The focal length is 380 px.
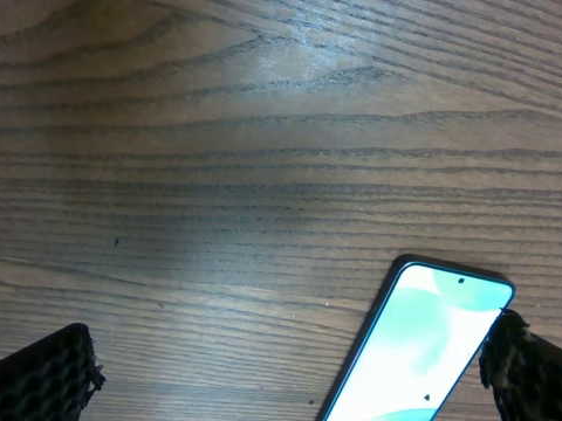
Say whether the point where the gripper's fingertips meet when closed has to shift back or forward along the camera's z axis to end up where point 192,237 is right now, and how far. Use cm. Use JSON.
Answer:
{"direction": "forward", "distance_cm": 8.9}

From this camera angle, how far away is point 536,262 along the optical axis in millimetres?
221

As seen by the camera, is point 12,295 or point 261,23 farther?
point 12,295

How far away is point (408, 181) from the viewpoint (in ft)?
0.615

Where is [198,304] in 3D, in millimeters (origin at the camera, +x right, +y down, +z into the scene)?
(-44, 50, 200)

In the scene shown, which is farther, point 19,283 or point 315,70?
point 19,283

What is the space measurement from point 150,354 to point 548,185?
0.233 meters

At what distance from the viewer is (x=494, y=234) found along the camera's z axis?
0.208m

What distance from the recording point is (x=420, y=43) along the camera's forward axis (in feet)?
0.531

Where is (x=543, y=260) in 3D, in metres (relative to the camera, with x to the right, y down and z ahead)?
(0.153, 0.029, 0.220)

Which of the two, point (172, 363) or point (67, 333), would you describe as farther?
point (172, 363)

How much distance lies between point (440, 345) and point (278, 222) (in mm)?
128

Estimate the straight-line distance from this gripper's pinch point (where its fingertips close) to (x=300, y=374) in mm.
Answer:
152

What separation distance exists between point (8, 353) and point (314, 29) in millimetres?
220

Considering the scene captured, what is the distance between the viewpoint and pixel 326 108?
0.167m

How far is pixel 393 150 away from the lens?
180mm

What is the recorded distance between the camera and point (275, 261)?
0.196 m

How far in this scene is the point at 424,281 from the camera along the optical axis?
0.204m

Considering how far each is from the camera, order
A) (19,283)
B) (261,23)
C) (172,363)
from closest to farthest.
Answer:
(261,23) → (19,283) → (172,363)

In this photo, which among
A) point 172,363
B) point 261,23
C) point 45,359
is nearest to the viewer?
point 45,359

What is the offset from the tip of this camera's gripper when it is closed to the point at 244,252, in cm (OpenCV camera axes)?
(-1.7, -1.3, 9.6)

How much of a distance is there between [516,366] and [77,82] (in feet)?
0.557

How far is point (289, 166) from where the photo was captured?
0.578 feet

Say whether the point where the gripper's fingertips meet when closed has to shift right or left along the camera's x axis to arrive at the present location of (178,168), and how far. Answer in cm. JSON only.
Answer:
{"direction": "left", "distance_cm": 4.4}

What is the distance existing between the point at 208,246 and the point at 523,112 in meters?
0.165

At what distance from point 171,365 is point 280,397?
0.235 ft

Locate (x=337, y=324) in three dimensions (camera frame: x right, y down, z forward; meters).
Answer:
(0.033, 0.066, 0.219)
